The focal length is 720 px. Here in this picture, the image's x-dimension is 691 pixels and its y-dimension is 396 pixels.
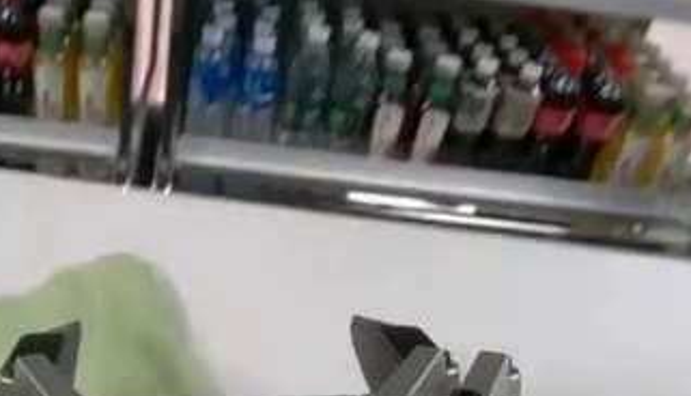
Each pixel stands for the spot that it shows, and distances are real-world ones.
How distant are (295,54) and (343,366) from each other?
0.939 meters

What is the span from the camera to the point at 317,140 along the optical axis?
1.222 meters

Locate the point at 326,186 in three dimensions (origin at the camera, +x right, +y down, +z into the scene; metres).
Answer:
(-0.037, -0.019, 1.201)

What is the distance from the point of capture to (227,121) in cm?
119.5

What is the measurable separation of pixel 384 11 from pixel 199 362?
115.2cm

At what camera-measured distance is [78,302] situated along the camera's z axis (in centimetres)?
25.2

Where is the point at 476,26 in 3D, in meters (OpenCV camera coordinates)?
(0.227, -0.304, 1.342)

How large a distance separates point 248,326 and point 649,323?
177 mm

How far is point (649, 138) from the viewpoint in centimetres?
129.7

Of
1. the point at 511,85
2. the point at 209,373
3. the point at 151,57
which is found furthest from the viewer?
the point at 511,85

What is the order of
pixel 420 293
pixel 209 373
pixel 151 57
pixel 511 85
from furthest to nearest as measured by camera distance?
pixel 511 85 → pixel 151 57 → pixel 420 293 → pixel 209 373

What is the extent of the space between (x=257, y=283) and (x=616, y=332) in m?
0.153

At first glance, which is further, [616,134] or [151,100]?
[616,134]

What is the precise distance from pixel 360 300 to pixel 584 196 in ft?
3.486

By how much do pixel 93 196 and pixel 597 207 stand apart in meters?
1.099

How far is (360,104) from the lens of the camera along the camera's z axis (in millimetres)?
1201

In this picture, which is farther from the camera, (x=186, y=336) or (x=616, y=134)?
(x=616, y=134)

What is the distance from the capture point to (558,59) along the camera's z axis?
1.240m

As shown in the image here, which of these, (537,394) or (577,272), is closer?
(537,394)

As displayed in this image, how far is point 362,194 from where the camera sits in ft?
3.991

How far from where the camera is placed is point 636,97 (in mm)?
1256

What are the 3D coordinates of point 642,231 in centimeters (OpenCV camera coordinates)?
(50.8, 6.1, 133.3)

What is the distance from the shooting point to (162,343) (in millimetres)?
246
